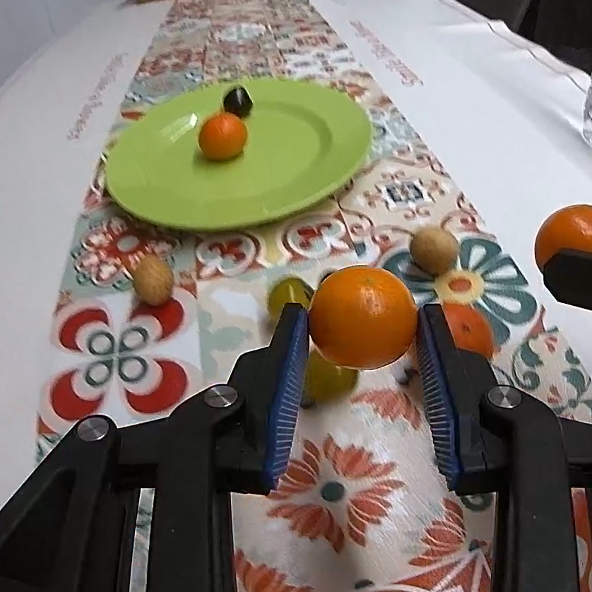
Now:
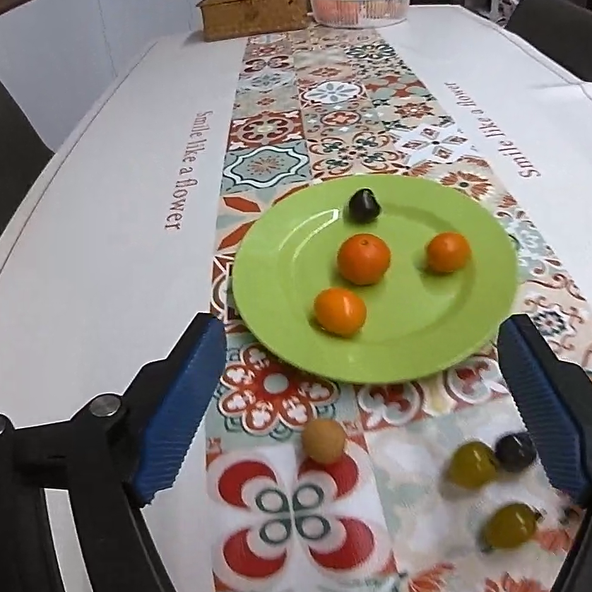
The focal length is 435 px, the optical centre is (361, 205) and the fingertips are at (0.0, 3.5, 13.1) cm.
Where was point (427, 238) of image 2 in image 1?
[291, 125]
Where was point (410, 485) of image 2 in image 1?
[231, 329]
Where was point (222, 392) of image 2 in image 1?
[81, 253]
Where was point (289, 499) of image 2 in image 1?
[116, 341]
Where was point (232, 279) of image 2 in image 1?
[106, 160]
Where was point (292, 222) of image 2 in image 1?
[169, 120]
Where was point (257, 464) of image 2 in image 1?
[96, 311]
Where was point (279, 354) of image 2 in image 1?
[131, 213]
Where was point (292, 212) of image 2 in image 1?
[171, 113]
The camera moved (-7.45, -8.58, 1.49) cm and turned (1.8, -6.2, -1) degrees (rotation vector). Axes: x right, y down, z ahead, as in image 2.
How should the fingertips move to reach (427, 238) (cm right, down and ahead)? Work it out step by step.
In image 1: (291, 125)
Lens distortion: small
Corrected for the turn = (291, 125) rotated by (-1.8, 6.2, 1) degrees = (340, 139)
Shift in y = 139 - 238 = -99 px
Pixels from centre = 139 - 205 = -66 px
Depth = (focal length * move down - pixels from centre * move ahead) / shift = (435 * (-8.58) - (-66) * 1.49) / (-99) = (-3732.3 - (-98.34)) / (-99) = -3633.96 / (-99) = 36.7 cm
Right of the camera = (x - centre x) * depth / focal length = (427 - 361) * 36.7 / 435 = 5.6 cm
Down from the camera = (y - centre y) * depth / focal length = (238 - 205) * 36.7 / 435 = 2.8 cm
Offset = (right, down, depth) - fingertips = (5.6, 2.8, 36.7) - (0.0, 3.5, 13.1) = (5.6, -0.7, 23.6) cm
Between the fingers? no
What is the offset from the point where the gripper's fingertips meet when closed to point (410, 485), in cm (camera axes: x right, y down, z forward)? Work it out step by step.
In image 1: (231, 329)
Lens distortion: too large to triangulate
Estimated depth ~ 20.7 cm
Right of the camera ~ 2.7 cm
Down from the camera ~ 15.8 cm
Offset = (right, down, depth) - fingertips = (2.7, 15.8, 20.7) - (0.0, 3.5, 13.1) = (2.7, 12.3, 7.6) cm
Between the fingers? no
